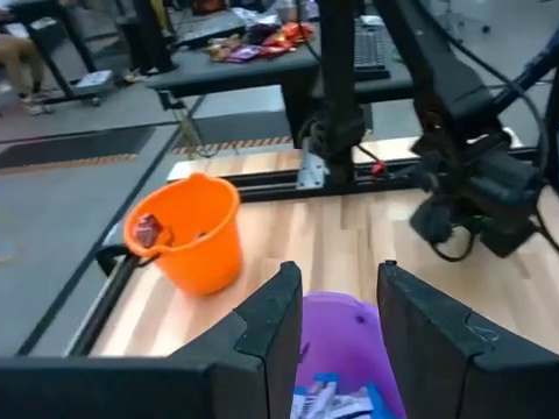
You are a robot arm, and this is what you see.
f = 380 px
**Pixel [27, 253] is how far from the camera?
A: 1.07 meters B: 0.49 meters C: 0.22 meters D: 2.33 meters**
D

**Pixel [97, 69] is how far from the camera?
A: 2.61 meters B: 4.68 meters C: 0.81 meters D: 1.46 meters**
B

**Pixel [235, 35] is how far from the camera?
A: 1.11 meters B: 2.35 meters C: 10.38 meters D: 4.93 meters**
A

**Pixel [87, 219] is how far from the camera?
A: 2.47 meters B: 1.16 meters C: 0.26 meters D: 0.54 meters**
A

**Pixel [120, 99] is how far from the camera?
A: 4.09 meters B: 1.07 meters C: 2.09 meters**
A

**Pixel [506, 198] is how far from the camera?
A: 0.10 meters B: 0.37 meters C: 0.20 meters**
B

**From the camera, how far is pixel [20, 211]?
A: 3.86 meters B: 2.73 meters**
B

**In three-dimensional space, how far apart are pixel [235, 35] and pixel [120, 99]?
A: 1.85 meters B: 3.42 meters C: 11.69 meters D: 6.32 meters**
B

